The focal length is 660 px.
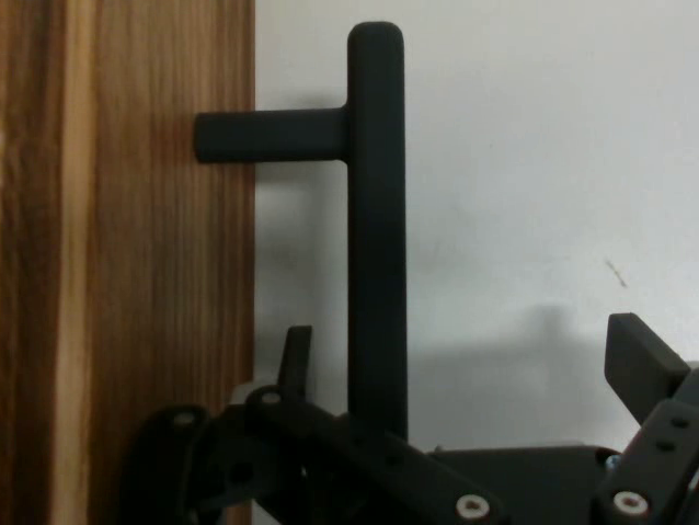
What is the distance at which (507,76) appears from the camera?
0.23 metres

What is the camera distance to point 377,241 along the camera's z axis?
0.552 ft

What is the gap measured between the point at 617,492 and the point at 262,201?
16.8cm

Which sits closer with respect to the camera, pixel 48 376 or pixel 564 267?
pixel 48 376

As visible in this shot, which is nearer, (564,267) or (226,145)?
(226,145)

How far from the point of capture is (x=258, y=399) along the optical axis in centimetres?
13.3

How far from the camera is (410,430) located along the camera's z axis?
0.23 metres

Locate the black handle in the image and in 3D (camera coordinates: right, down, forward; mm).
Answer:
[377,218], at (7, -11, 169)

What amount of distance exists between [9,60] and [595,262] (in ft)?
0.58

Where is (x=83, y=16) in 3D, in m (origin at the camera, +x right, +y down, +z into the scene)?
(-0.049, -0.045, 0.124)

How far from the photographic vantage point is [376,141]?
0.556 ft

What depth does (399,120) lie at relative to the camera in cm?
17.1

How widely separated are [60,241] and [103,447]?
0.132 feet

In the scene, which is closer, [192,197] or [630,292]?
[192,197]

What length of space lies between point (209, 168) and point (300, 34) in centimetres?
7.9

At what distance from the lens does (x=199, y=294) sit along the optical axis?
0.18 m

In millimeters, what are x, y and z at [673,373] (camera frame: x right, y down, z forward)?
(71, 24, 146)

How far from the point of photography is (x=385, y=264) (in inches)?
6.61
